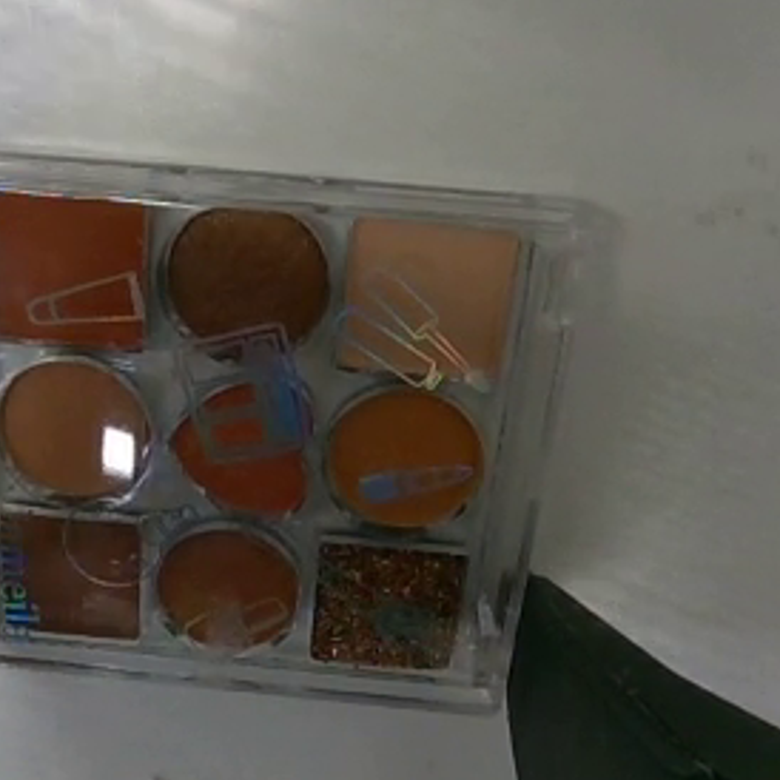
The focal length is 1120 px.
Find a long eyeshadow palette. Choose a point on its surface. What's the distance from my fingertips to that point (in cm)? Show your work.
Where the fingertips would meet: pixel (237, 599), depth ≈ 14.9 cm
Long eyeshadow palette: pixel (251, 399), depth ≈ 12.7 cm
Forward = object depth - fingertip depth = 12.7 - 14.9 = -2.2 cm
Right of the fingertips ≈ 0.2 cm
Down from the fingertips ≈ -2.5 cm
Total distance = sqrt(forward^2 + right^2 + down^2) = sqrt((-2.2)^2 + 0.2^2 + (-2.5)^2) = 3.3 cm
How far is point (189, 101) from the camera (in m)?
0.124
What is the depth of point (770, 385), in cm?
13.5
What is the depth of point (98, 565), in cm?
13.7
